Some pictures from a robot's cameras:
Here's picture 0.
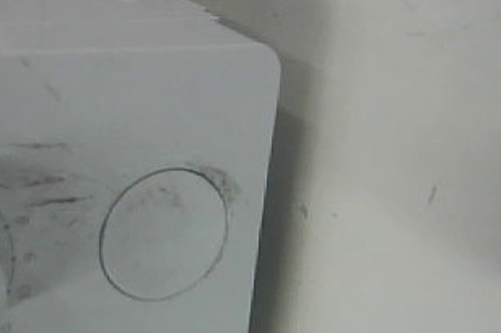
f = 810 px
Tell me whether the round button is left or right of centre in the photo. Left
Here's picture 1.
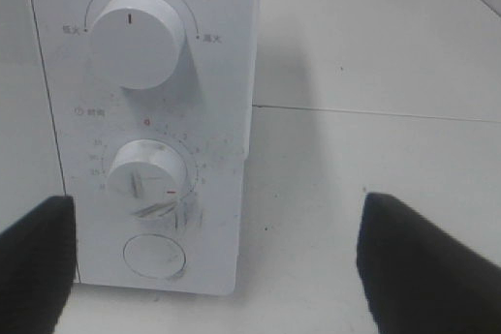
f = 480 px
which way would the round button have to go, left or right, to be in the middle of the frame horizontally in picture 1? Right
